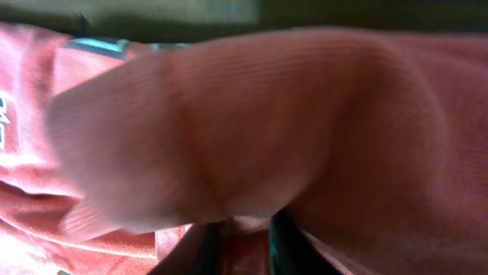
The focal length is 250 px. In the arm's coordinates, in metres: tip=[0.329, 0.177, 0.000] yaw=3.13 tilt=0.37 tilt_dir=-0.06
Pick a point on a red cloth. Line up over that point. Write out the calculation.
Red cloth: pixel (322, 121)
Spot straight below the gripper: (241, 227)
Gap right in the picture: about 0.023 m
Gap up in the picture: about 0.044 m
Picture right, in the arm's axes = (cos(yaw), sin(yaw)) = (cos(3.13), sin(3.13)) = (-1.000, 0.012)
Picture up, in the arm's axes = (-sin(yaw), cos(yaw)) = (-0.012, -1.000)
Move = gap right * picture right + gap up * picture up = 0.023 * (-1.000, 0.012) + 0.044 * (-0.012, -1.000) = (-0.024, -0.044) m
New position = tip + move = (0.329, 0.177) + (-0.024, -0.044) = (0.305, 0.133) m
Length of the move = sqrt((-0.024)^2 + (-0.044)^2) = 0.050 m
Already lined up (within 0.02 m)? 0.050 >= 0.02, so no
